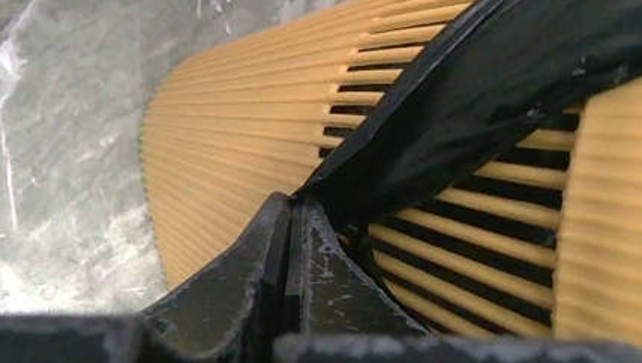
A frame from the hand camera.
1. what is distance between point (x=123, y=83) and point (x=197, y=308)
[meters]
approx. 0.270 m
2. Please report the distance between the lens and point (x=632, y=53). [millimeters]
approx. 98 mm
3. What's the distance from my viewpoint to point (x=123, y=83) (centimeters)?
approx. 33.2 cm
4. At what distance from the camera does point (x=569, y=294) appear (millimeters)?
approx. 103 mm
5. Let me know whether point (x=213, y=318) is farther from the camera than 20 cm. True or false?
false
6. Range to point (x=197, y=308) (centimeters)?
approx. 8.4 cm
